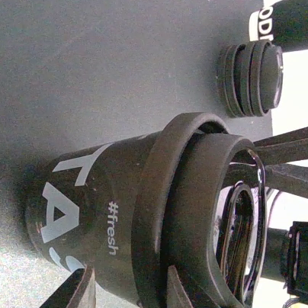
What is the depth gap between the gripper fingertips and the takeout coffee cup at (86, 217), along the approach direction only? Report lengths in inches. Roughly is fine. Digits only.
1

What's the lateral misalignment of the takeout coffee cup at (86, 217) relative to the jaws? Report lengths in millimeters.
left 17

